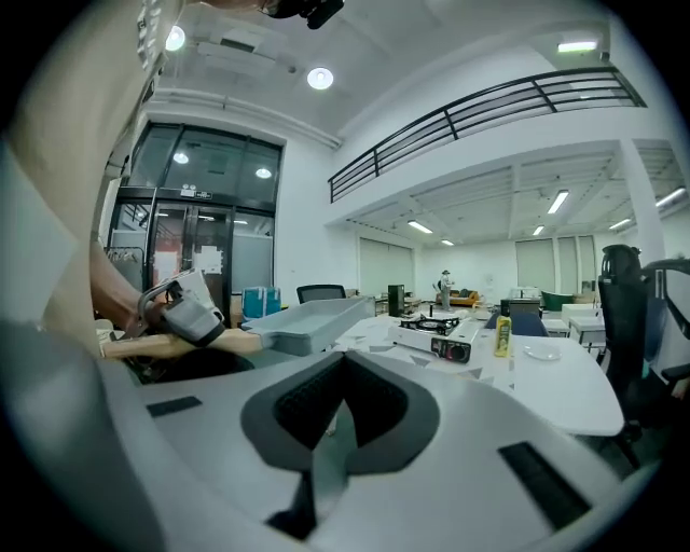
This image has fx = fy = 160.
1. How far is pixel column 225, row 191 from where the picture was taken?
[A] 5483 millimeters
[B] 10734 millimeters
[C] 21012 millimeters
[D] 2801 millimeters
[D] 2801 millimeters
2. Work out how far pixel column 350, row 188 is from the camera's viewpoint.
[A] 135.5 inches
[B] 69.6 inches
[A] 135.5 inches
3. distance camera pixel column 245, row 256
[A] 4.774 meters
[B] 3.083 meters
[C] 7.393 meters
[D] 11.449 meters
[B] 3.083 meters
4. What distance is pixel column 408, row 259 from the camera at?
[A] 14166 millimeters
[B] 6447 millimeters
[B] 6447 millimeters
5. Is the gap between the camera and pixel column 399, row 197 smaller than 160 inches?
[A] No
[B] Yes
[B] Yes
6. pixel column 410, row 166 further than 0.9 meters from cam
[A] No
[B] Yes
[B] Yes
